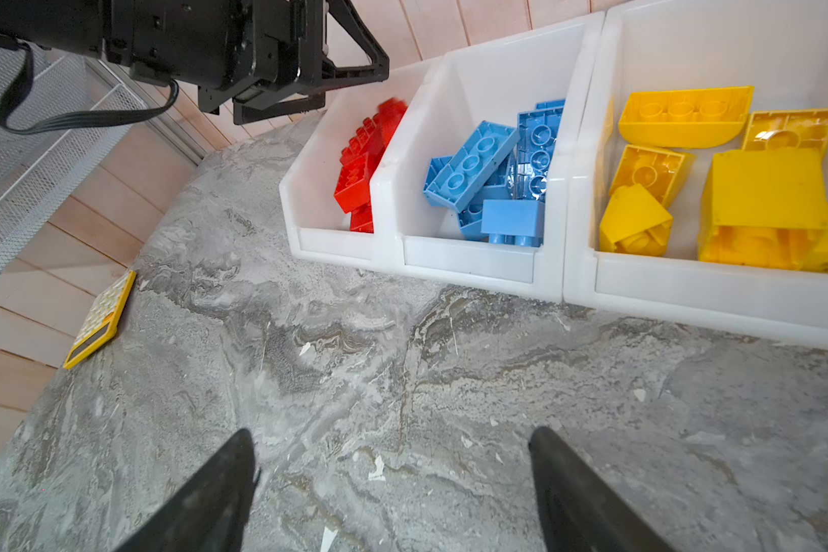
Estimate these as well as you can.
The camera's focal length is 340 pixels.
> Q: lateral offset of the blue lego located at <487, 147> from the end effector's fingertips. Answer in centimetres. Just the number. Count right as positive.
+7.0
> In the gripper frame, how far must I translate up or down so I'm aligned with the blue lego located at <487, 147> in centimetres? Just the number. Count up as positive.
+4.2
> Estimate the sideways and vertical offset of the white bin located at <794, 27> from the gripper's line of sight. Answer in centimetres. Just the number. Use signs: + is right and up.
+22.7, +10.7
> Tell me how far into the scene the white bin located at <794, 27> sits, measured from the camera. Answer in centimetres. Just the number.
18.9
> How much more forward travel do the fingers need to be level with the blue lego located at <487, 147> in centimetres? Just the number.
18.2
